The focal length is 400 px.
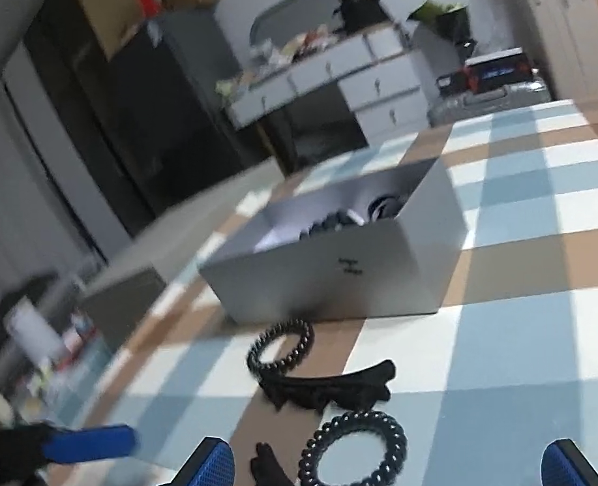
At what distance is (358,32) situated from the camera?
5.282 feet

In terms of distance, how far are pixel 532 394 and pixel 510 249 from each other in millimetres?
123

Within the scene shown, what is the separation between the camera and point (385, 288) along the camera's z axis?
0.229 m

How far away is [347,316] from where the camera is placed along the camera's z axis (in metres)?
0.260

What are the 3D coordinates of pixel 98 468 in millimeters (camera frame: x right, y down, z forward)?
(-181, 171, 269)

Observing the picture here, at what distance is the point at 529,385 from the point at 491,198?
0.207 meters

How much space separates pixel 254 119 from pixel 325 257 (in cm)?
194.8

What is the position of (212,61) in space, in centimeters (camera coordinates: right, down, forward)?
(-54.3, -106.1, 214.4)

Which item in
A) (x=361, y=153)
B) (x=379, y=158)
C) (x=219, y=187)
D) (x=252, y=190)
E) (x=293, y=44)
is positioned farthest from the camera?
(x=293, y=44)

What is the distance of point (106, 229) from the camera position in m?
3.058

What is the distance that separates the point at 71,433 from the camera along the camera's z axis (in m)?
0.186

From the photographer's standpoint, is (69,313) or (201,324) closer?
(201,324)

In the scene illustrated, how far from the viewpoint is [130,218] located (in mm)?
2887

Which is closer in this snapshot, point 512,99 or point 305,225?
point 305,225

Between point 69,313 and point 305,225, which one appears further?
point 69,313

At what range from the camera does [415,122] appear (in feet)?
5.569

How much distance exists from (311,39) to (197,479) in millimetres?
2038

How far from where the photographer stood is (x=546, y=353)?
0.498 ft

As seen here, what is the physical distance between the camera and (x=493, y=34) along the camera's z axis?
56.55 inches

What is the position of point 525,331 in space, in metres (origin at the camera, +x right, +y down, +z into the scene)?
(0.110, 0.041, 0.171)

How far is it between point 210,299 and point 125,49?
7.310 feet

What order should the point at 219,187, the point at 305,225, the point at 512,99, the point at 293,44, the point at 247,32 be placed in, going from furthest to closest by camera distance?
1. the point at 247,32
2. the point at 293,44
3. the point at 512,99
4. the point at 219,187
5. the point at 305,225
